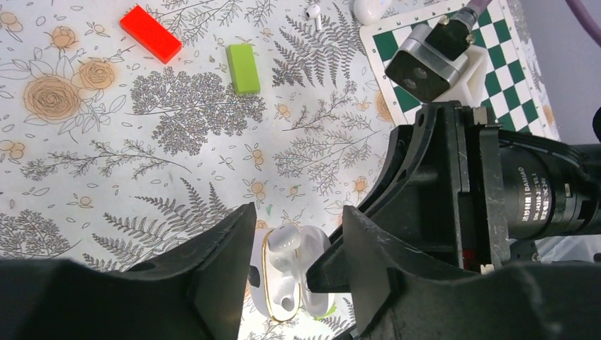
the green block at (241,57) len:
5.2 cm
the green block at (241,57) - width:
2.7 cm
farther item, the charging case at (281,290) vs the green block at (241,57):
the green block
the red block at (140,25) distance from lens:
28.3 cm
